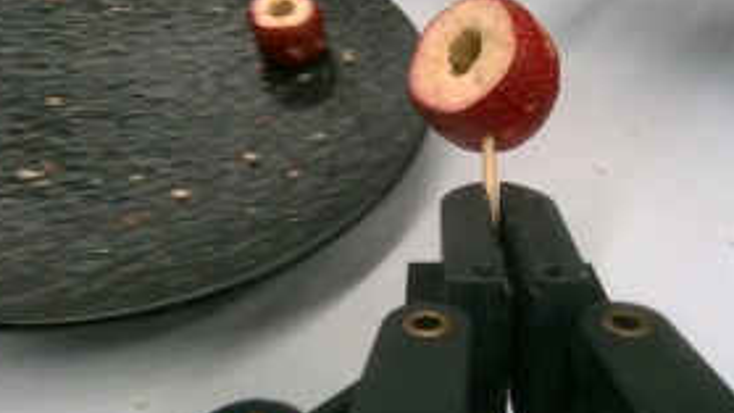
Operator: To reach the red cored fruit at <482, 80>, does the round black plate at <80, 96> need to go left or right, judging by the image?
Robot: Right
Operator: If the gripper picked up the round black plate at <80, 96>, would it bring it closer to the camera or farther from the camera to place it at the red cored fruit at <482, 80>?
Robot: Closer
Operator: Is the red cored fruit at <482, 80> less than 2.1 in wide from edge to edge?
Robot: Yes
